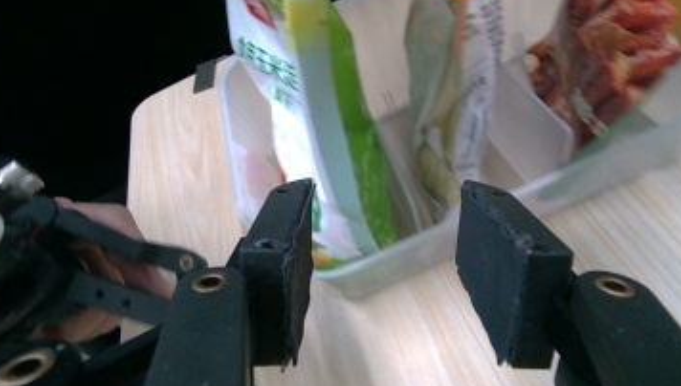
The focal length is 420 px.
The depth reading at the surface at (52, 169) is 102.7 centimeters.
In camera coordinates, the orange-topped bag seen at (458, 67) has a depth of 18.3 centimeters.
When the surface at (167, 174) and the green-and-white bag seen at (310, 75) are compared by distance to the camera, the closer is the green-and-white bag seen at (310, 75).
